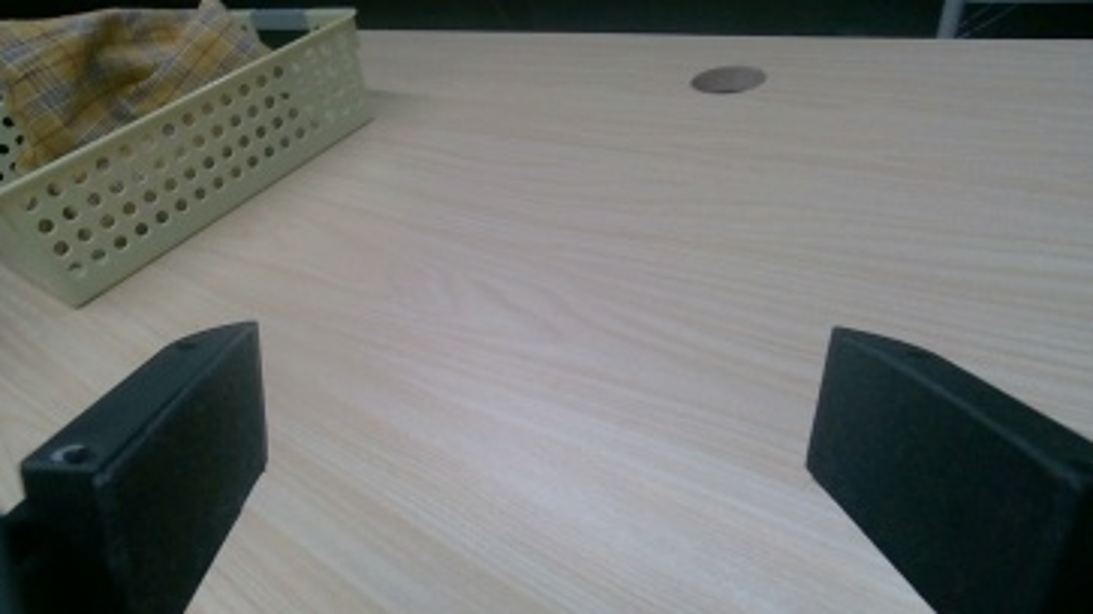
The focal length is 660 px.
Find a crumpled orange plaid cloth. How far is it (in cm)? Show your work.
Location: (106, 46)
Edge pixels: (0, 96), (229, 15)
Size in the image = √((229 − 0)² + (96 − 15)²) = 243 px
Physical size ≈ 15.2 cm
Depth = focal length × physical size / size in the image = 660 × 15.2 / 243 = 41.3 cm
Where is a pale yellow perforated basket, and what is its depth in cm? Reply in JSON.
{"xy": [118, 170], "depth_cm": 39.4}
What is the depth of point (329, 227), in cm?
41.3
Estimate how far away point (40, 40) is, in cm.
38.9
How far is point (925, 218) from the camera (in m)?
0.296
